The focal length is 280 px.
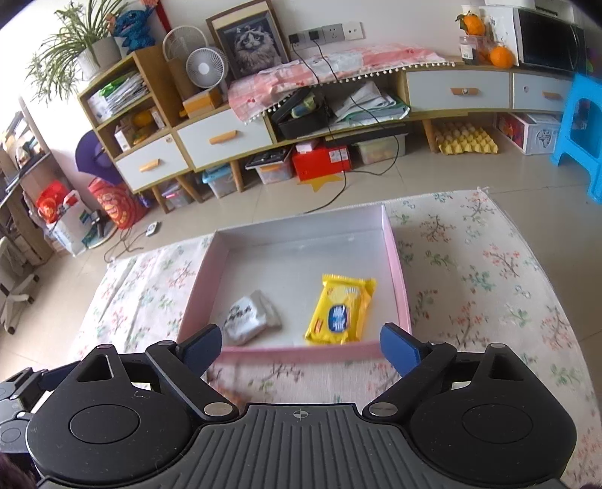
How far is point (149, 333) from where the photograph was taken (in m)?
0.369

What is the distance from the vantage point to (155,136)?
3.292 ft

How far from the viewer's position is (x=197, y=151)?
1.059 metres

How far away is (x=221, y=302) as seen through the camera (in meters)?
0.373

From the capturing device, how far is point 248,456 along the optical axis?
0.043 m

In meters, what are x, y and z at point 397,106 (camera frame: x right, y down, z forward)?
(0.352, -0.563, 0.878)

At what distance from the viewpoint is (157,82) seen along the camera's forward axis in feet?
2.819

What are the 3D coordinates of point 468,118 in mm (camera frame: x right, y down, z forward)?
(825, -696, 1079)

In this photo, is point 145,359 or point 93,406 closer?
point 93,406

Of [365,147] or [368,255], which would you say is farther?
[365,147]

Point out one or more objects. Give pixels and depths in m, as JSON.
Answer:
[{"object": "white snack packet", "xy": [250, 316], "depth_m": 0.322}, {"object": "bench", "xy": [489, 271], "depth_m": 0.291}, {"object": "yellow snack packet", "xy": [341, 310], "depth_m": 0.291}, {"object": "shallow pink box", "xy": [397, 263], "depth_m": 0.288}]

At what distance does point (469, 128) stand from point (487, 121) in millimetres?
188

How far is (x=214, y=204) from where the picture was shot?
1253 mm

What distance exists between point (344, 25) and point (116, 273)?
4.031ft

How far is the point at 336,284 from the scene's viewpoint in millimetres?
317

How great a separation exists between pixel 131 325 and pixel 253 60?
1141 millimetres

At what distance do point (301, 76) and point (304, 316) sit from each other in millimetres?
896

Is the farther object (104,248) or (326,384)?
(104,248)
